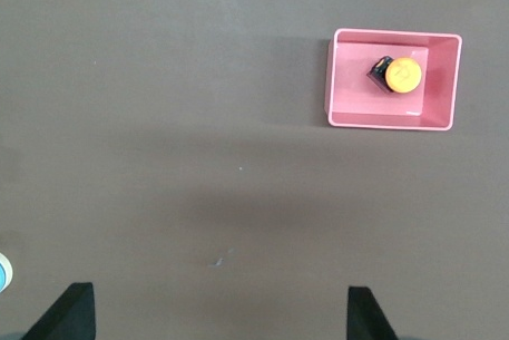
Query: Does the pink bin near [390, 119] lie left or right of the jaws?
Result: right
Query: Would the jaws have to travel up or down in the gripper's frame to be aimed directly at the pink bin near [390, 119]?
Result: up
